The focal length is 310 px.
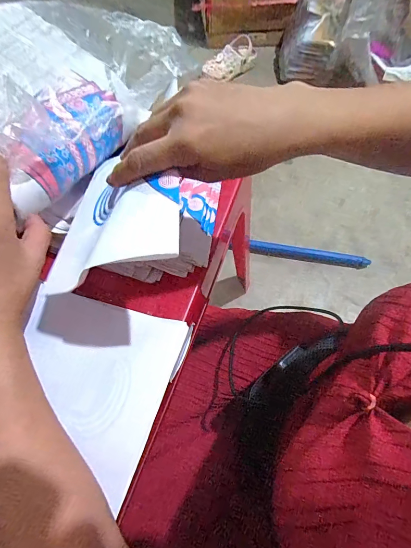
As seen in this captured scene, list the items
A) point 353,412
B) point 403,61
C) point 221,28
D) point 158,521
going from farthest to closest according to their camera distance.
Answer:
1. point 221,28
2. point 403,61
3. point 158,521
4. point 353,412

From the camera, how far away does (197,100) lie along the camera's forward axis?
0.241 m

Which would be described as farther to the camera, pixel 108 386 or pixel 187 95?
pixel 108 386

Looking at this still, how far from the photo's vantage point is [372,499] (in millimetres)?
143

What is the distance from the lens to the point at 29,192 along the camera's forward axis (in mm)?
299

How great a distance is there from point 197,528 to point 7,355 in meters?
0.314

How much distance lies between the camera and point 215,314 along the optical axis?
1.895ft

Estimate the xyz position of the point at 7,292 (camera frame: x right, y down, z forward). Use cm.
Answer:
(-15.2, 1.7, 24.8)

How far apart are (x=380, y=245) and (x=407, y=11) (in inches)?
29.76

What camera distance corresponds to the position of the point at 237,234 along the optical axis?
93.7 centimetres

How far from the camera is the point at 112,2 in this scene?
1.523 meters

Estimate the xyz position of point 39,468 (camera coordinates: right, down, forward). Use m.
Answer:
(-0.105, 0.125, 0.189)

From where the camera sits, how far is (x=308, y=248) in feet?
3.040

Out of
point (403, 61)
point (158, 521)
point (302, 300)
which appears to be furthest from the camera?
point (403, 61)

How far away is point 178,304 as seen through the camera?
0.365m

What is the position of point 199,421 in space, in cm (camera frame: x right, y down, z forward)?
(-0.9, 23.0, 45.7)

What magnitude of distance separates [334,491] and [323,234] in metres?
0.958

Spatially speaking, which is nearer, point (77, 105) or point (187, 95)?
point (187, 95)

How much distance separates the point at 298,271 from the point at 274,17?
3.459ft

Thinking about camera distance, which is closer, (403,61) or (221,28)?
(403,61)

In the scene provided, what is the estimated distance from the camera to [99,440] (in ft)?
0.824

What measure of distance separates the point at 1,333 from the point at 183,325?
15.6 cm

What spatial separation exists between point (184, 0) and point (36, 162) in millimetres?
1798
